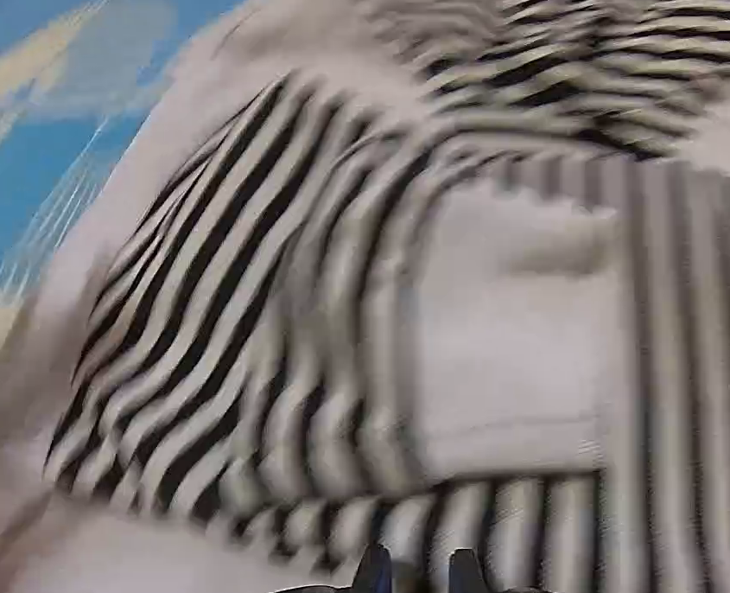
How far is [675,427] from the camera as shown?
0.611 feet

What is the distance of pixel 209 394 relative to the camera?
0.239m

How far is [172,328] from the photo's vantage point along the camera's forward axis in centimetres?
26.2

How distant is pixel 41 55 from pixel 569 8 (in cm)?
45.9

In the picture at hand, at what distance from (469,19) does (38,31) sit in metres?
0.474

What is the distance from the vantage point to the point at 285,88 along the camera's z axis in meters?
0.333

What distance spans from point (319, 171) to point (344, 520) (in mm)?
156

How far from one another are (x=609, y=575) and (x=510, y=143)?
0.607ft

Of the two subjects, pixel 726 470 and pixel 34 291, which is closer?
pixel 726 470

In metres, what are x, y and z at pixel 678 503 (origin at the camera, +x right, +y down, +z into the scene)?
(0.095, 0.060, 0.172)

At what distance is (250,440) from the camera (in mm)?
223

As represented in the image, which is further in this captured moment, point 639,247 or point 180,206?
point 180,206

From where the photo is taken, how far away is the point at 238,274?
0.883 feet

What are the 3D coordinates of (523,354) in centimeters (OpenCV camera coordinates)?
(5.4, 1.9, 21.6)

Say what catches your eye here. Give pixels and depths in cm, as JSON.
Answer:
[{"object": "hoodie", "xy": [513, 315], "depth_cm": 22.5}]

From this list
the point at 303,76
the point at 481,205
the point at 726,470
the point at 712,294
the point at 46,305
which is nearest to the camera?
the point at 726,470

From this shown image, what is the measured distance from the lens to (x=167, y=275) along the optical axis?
0.919 ft

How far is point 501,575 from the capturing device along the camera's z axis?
0.176 meters
